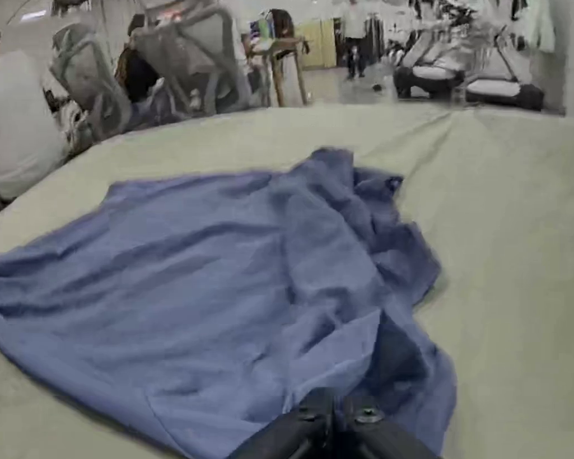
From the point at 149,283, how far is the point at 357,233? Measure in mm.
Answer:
Roughly 234 millimetres.
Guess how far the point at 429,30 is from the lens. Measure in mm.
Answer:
Roughly 2850 millimetres.
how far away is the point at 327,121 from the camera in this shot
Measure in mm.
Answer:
Roughly 808 millimetres.
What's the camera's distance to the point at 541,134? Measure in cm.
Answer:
Roughly 56.9 centimetres.
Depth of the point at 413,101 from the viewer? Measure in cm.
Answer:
Roughly 313.4 centimetres.
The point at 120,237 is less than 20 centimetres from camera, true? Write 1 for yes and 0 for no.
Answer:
0
